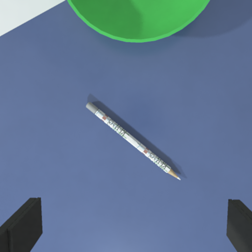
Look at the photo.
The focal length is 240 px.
- the pencil at [131, 139] up/down offset (gripper frame): up by 0.7 cm
- gripper lateral delta to the pencil at [131, 139]: left by 0.4 cm
